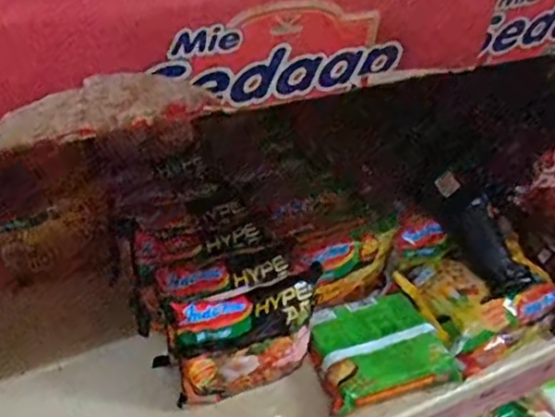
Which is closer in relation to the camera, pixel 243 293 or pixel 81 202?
pixel 243 293

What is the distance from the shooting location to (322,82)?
27.3cm

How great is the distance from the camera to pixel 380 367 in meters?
0.567

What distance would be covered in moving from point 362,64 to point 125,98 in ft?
0.348

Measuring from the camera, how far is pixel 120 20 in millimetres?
214

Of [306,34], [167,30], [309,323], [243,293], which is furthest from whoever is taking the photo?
[309,323]

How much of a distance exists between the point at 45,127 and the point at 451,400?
0.491 metres

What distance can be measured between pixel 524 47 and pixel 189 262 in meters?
0.332

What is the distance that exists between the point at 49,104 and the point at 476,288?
0.499 m

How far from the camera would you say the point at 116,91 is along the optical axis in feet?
0.745

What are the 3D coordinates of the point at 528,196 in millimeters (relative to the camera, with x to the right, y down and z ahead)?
(253, -12, 653)

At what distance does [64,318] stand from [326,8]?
20.17 inches

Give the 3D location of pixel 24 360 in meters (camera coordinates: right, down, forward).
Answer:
(-0.259, 0.155, 0.644)

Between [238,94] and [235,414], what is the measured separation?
37.2 cm

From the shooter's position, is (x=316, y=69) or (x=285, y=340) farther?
(x=285, y=340)

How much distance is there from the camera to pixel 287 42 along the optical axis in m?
0.252

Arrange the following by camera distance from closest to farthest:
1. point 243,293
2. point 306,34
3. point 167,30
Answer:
point 167,30 < point 306,34 < point 243,293

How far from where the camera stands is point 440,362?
1.899ft

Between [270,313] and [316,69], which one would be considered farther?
[270,313]

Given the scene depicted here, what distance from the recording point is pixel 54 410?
53.9 cm

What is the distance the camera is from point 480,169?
675 millimetres

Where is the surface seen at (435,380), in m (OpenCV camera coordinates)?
(0.142, 0.155, 0.579)

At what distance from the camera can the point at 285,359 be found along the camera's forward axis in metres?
0.562
